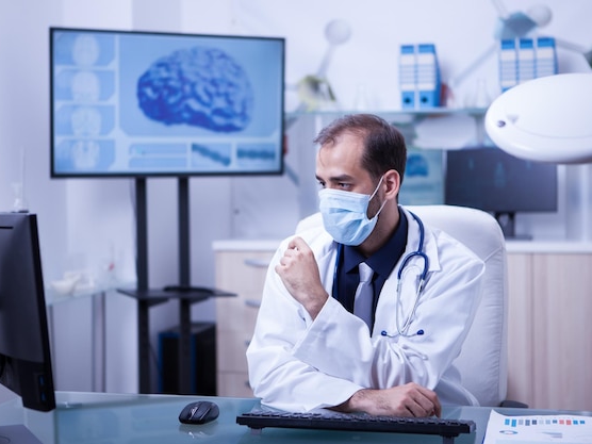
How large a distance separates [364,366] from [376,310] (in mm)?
182

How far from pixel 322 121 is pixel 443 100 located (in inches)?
23.3

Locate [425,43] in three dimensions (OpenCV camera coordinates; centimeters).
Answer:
(62, -85, 387)

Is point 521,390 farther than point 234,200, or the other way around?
point 234,200

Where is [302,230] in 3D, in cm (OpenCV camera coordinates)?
(2, 2, 216)

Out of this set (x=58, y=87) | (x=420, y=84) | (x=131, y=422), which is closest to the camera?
(x=131, y=422)

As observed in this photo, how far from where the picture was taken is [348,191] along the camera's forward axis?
1.88 m

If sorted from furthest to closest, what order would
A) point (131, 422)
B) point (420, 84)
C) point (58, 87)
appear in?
point (420, 84)
point (58, 87)
point (131, 422)

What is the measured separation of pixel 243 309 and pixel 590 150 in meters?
2.54

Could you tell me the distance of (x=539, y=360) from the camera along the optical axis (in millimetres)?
3296

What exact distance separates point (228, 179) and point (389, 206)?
229cm

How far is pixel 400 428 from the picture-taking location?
1319mm

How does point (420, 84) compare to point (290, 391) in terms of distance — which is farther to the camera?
point (420, 84)

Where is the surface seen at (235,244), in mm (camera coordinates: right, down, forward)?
(-260, 97, 3501)

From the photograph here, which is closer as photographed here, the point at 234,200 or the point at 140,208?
the point at 140,208

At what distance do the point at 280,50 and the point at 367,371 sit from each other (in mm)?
1974

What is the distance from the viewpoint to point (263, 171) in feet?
11.2

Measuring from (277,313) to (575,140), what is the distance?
35.4 inches

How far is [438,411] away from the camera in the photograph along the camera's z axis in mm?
1513

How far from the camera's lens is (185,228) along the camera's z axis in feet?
10.8

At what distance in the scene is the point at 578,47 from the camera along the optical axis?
3699 mm

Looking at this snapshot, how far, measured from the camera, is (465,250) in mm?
1832

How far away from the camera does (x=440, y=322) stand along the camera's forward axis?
5.65 ft
